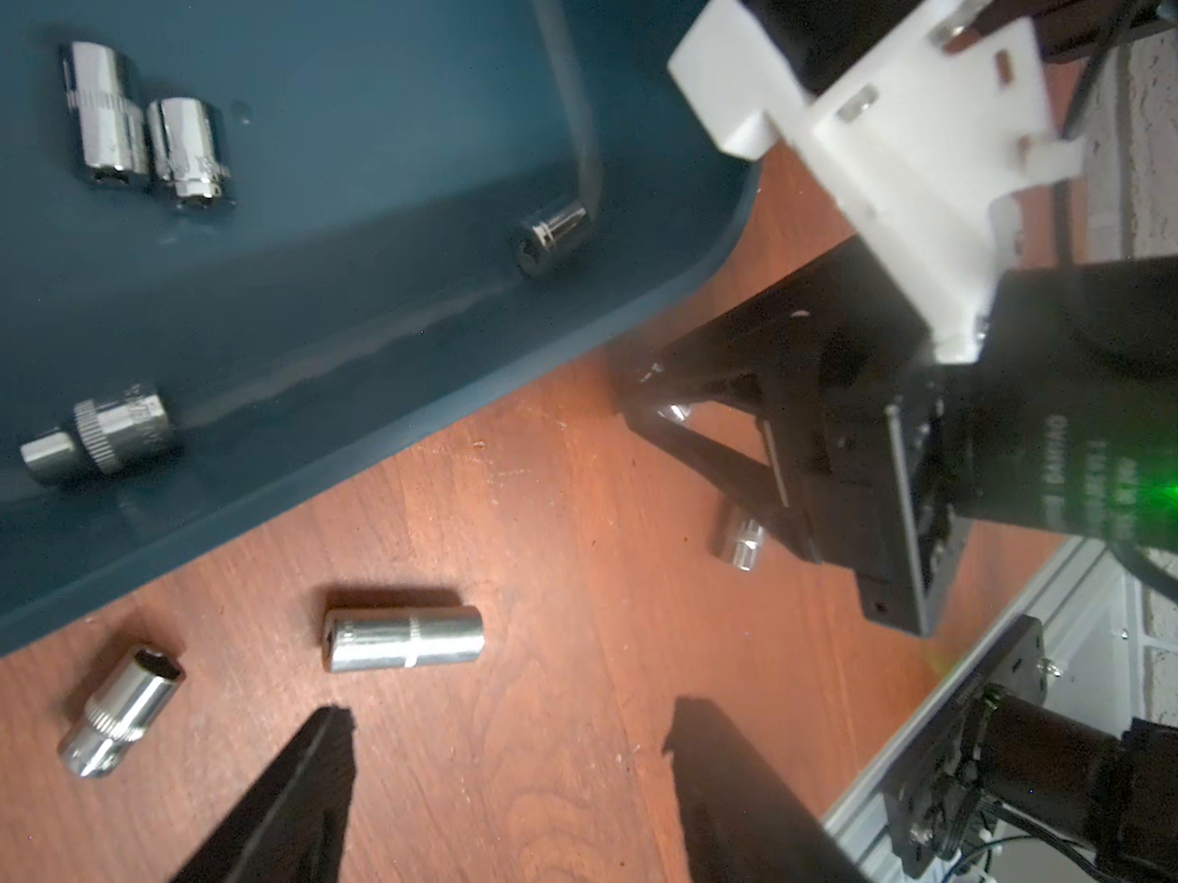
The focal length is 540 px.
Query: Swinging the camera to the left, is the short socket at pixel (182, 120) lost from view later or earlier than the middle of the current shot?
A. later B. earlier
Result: A
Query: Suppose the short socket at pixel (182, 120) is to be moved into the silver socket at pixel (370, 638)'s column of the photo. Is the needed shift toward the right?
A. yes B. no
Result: A
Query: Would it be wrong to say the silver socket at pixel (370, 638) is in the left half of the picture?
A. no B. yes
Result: A
